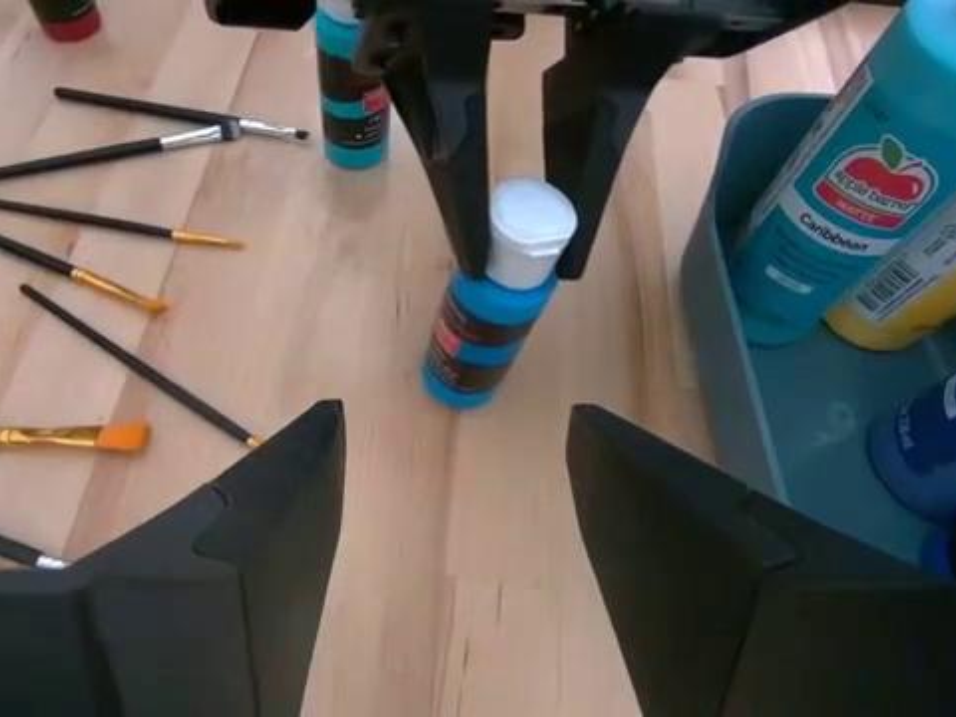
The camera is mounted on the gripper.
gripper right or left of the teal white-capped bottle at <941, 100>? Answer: left
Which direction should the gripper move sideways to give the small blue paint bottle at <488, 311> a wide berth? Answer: left
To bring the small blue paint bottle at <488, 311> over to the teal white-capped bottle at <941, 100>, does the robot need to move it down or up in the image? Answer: up
